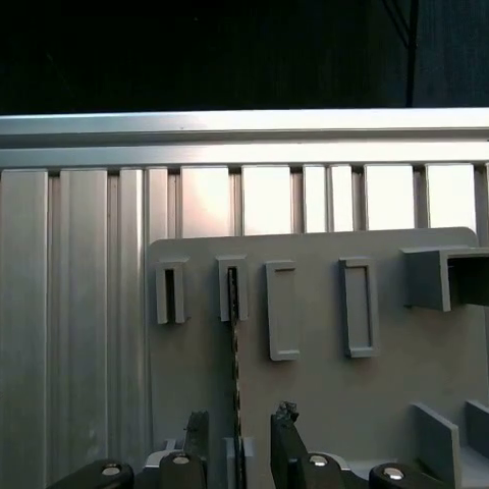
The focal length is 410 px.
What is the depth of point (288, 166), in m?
0.262
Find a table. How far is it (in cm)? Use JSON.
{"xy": [35, 306], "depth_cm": 25.9}
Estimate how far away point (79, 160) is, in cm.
26.2
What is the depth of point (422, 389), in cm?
24.9
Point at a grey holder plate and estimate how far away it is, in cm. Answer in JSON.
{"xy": [330, 396], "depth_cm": 25.0}
